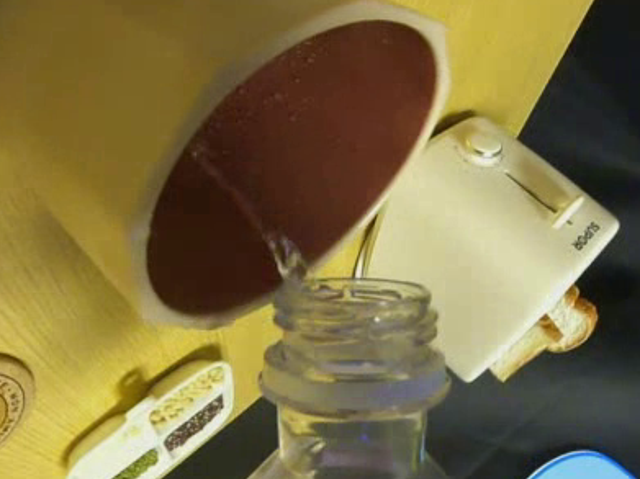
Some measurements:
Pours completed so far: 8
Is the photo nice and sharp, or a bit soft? It's a bit soft, with a warm yellowish tint.
Given the spot at <305, 339> and the cup @ <177, 105>, return the one farther from the camera. The spot at <305, 339>.
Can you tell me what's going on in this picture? Clear liquid is being poured from a container with a reddish-brown inside into a clear bottle, with a toaster and a divided dish on the wooden surface behind.
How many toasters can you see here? There is one toaster.
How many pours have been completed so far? 8 pours have been completed so far.
